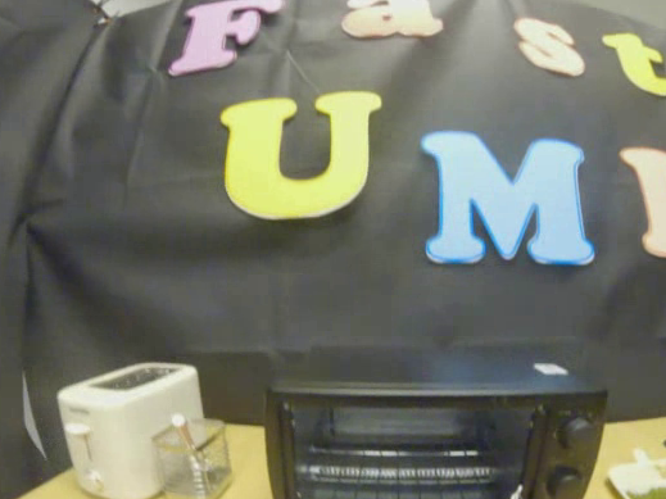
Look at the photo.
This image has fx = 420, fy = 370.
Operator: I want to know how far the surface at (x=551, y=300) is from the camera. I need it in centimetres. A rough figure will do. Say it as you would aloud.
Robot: Seventy-five centimetres
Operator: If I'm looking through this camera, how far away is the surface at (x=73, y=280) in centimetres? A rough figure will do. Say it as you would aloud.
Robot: Eighty-three centimetres
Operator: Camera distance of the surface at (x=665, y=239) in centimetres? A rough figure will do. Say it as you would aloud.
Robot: Seventy-four centimetres
